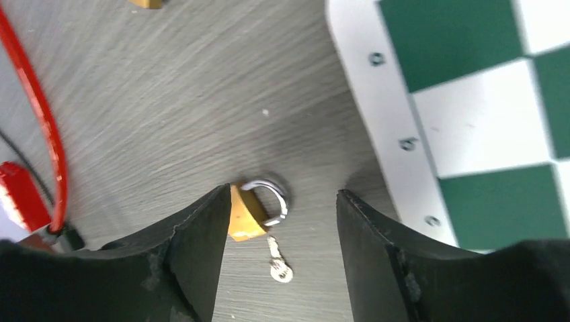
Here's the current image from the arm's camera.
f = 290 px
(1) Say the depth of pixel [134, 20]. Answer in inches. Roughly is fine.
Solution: The camera is 7 in from pixel [134, 20].
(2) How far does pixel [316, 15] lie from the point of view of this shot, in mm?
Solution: I'd estimate 123 mm.
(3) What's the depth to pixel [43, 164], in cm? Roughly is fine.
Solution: It's roughly 38 cm from the lens.
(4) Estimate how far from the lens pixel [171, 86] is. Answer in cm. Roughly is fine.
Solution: 19 cm from the camera.
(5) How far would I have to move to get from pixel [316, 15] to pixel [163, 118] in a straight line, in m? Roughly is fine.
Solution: approx 0.13 m
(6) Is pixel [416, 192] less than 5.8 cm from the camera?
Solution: no
